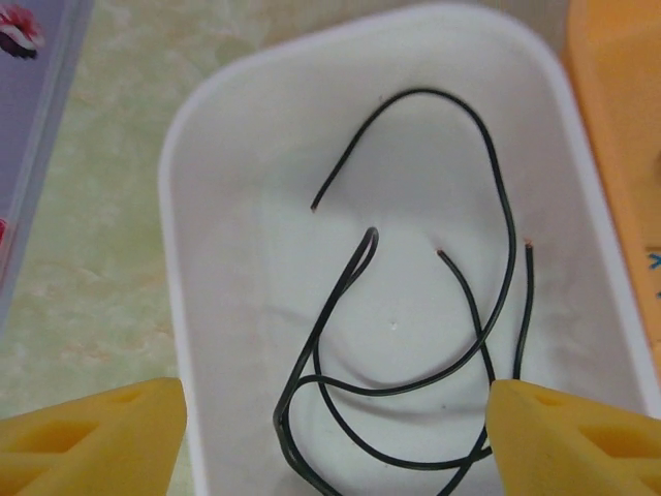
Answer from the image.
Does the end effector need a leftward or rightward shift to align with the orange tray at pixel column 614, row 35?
right
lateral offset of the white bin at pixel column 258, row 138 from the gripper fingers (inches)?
left: 1.6 in
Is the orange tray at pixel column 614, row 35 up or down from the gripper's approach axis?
up
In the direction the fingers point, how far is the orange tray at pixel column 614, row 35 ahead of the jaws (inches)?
6.0 in
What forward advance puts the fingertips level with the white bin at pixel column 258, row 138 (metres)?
0.140 m
